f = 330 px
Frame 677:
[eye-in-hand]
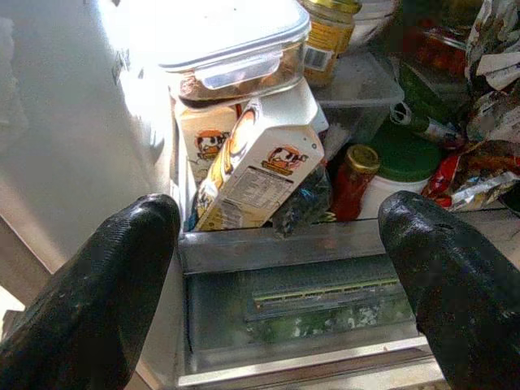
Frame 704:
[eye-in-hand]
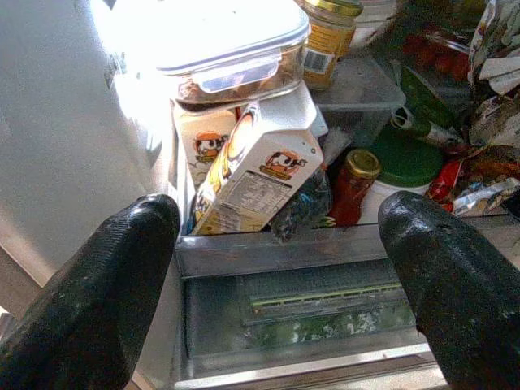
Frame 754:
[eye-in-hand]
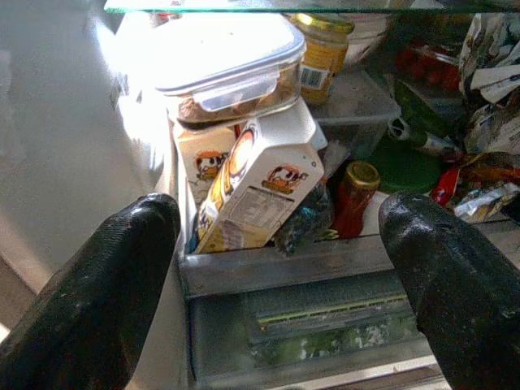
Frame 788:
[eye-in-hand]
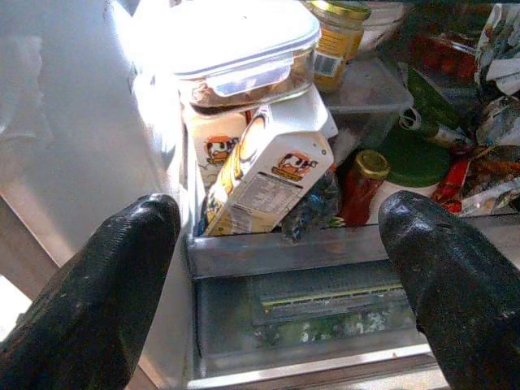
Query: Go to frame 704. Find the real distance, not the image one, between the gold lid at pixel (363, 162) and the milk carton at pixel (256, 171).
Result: 119 mm.
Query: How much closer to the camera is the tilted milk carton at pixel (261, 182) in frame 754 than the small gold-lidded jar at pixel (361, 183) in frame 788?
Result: 54 mm.
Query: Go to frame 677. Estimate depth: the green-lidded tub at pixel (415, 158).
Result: 380 mm.
